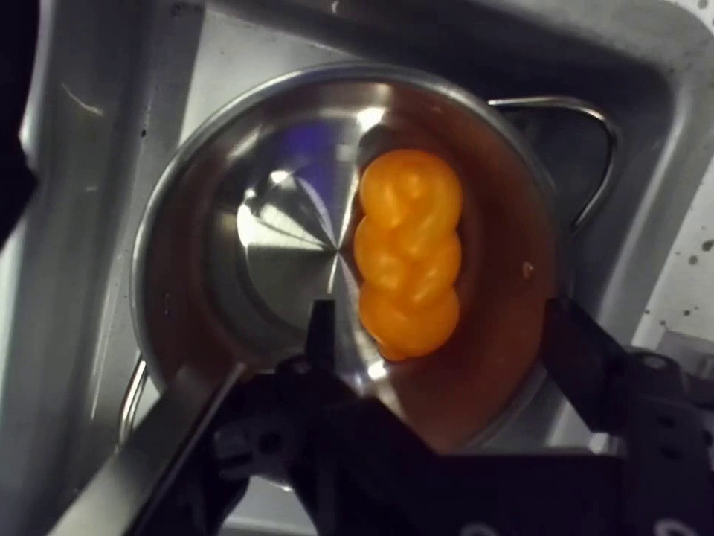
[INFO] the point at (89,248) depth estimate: 164 millimetres.
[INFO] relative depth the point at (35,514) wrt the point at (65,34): 49 millimetres.
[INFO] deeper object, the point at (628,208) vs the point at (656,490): The point at (628,208).
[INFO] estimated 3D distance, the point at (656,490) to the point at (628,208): 97 millimetres.
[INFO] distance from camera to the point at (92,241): 165 millimetres.
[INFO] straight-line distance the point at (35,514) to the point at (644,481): 183 millimetres.
